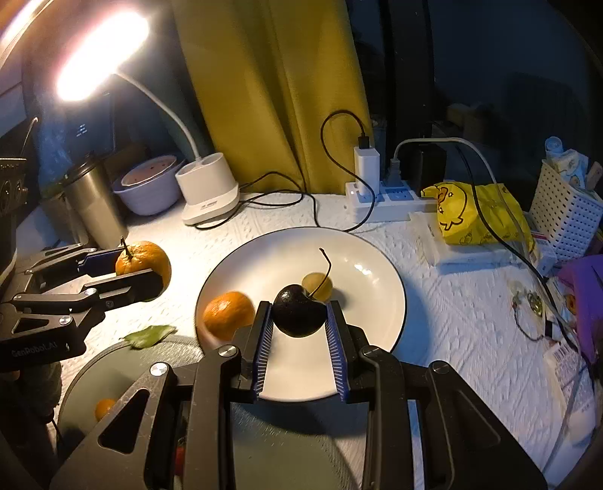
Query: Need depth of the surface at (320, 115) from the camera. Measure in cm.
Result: about 27.4 cm
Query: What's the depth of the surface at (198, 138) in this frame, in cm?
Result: about 33.4 cm
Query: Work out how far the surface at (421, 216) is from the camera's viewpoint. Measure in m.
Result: about 0.259 m
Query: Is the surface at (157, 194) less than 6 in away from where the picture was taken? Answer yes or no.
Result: no
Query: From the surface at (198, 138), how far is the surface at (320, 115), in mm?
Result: about 205 mm
